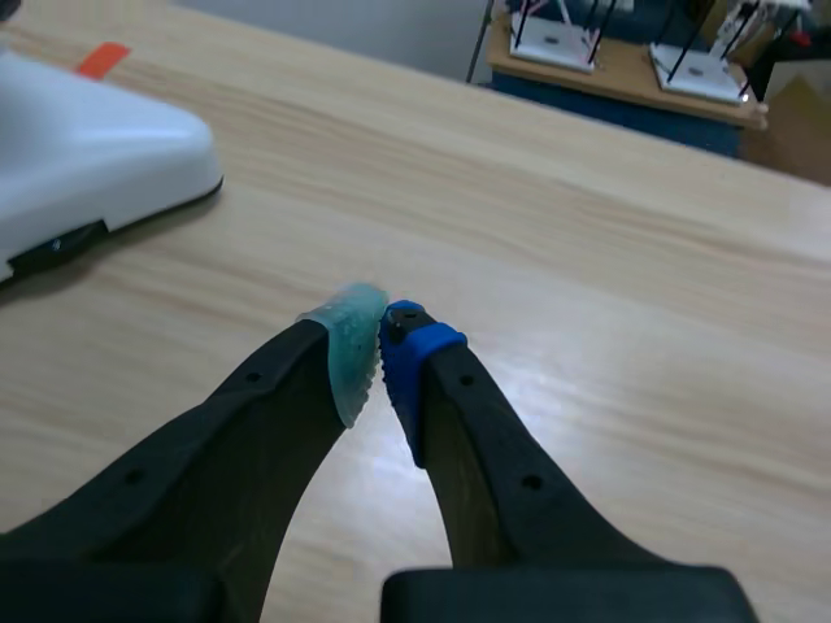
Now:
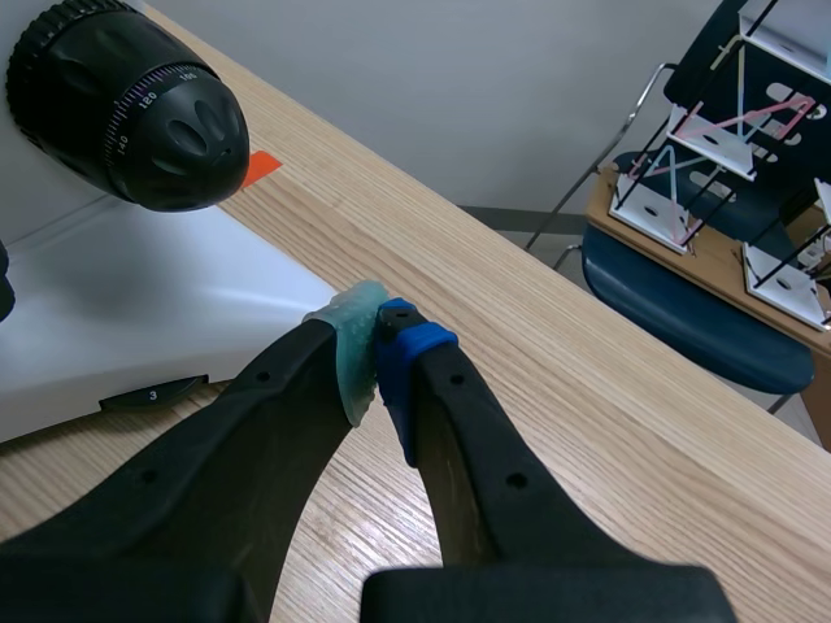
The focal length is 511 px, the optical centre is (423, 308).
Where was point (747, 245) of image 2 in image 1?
[653, 46]
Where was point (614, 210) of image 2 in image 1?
[515, 50]
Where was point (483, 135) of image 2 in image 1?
[369, 20]
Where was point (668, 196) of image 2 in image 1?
[561, 20]
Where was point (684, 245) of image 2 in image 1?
[591, 63]
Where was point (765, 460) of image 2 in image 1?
[658, 175]
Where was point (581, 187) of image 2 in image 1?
[483, 46]
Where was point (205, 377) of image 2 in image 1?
[101, 223]
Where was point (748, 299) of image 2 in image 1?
[663, 95]
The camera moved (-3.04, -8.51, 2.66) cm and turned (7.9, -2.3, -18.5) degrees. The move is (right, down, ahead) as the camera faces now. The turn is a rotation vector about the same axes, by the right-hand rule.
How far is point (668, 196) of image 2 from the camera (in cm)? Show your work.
Same point in image 1: (561, 20)
Lens distortion: small
Without the rotation = (561, 20) rotated by (-7.9, 2.3, 18.5) degrees = (644, 160)
Shift in y = 160 - 196 = -36 px
Pixels from centre = 160 - 308 = -148 px
Depth = (focal length * move down - pixels from centre * move ahead) / shift = (511 * (-8.51) - (-148) * 2.66) / (-36) = (-4348.61 - (-393.68)) / (-36) = -3954.93 / (-36) = 109.9 cm
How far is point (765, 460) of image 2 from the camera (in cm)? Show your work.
Same point in image 1: (658, 175)
Lens distortion: small
Without the rotation = (658, 175) rotated by (-7.9, 2.3, 18.5) degrees = (698, 329)
Shift in y = 329 - 460 = -131 px
Pixels from centre = 329 - 308 = 21 px
Depth = (focal length * move down - pixels from centre * move ahead) / shift = (511 * (-8.51) - 21 * 2.66) / (-131) = (-4348.61 - 55.86) / (-131) = -4404.47 / (-131) = 33.6 cm
